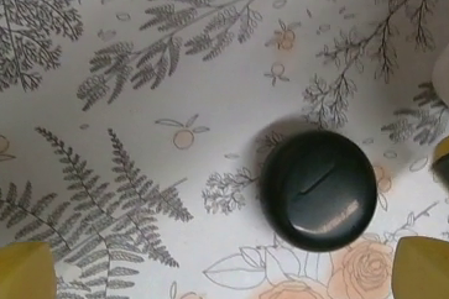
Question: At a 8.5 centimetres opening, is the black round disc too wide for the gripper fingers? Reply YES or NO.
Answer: NO.

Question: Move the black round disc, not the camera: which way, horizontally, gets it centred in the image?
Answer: Left.

